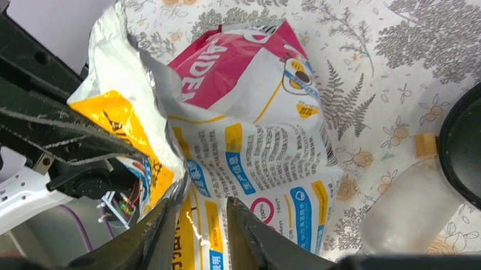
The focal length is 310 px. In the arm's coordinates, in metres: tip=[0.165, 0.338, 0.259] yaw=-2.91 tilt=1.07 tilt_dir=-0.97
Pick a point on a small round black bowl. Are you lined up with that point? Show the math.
Small round black bowl: pixel (470, 131)
Going straight down, the gripper lands at: (322, 196)
Error right in the picture ≈ 0.134 m
Error up in the picture ≈ 0.058 m
Picture right, in the arm's axes = (cos(yaw), sin(yaw)) = (cos(-2.91), sin(-2.91)) = (-0.973, -0.230)
Picture up, in the arm's axes = (-sin(yaw), cos(yaw)) = (0.230, -0.973)
Move = error right · picture right + error up · picture up = 0.134 · (-0.973, -0.230) + 0.058 · (0.230, -0.973) = (-0.117, -0.087) m
Goal = tip + move = (0.165, 0.338) + (-0.117, -0.087) = (0.048, 0.251) m
Length of the move = √((-0.117)² + (-0.087)²) = 0.146 m
Lined up (within 0.02 m)? 0.146 ≥ 0.02, so no
